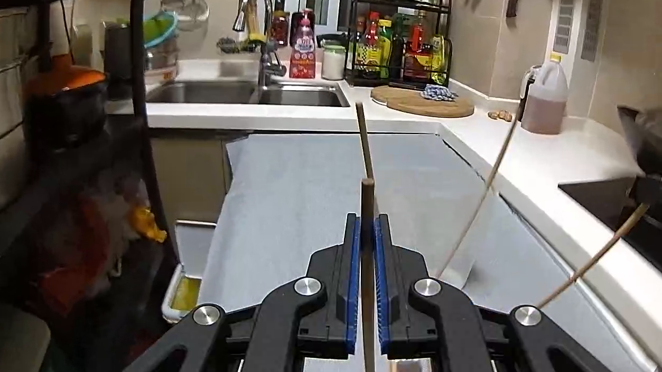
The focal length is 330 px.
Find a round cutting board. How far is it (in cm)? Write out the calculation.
Location: (413, 104)
Endpoints: (389, 99), (473, 110)
Size in the image = √((473 - 389)² + (110 - 99)²) = 85 px
Real size ≈ 27.6 cm
Depth = focal length × real size / size in the image = 330 × 27.6 / 85 = 107.2 cm
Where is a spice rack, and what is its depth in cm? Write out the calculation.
Location: (360, 75)
Endpoints: (347, 32), (448, 37)
Size in the image = √((448 - 347)² + (37 - 32)²) = 101 px
Real size ≈ 40.9 cm
Depth = focal length × real size / size in the image = 330 × 40.9 / 101 = 133.6 cm
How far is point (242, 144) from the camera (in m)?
0.773
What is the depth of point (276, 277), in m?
0.372
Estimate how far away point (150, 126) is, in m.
0.731
